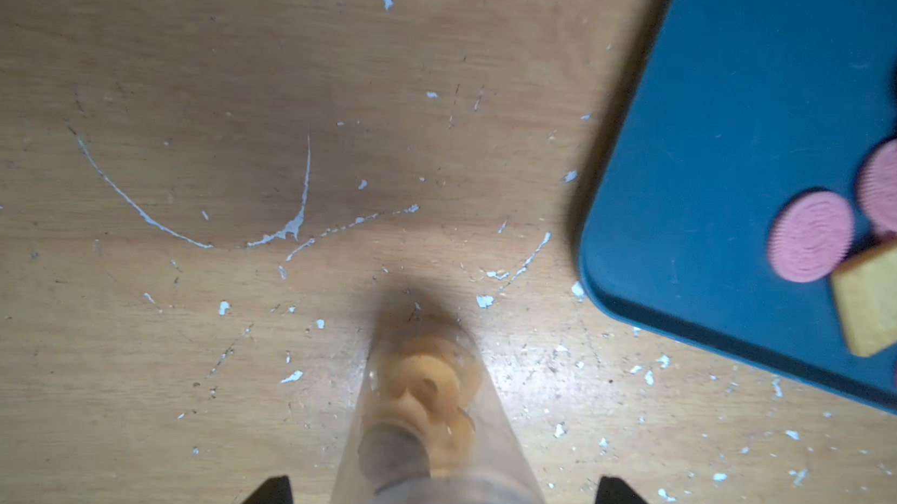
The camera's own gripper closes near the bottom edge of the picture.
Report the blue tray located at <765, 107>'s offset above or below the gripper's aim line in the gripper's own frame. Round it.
Up by 8 centimetres.
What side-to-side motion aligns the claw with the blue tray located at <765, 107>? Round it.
Right by 15 centimetres.
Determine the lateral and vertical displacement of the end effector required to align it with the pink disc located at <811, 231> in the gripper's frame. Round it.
Right by 19 centimetres, up by 3 centimetres.
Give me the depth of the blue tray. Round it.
17 centimetres.
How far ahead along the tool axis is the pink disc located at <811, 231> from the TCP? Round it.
11 centimetres.
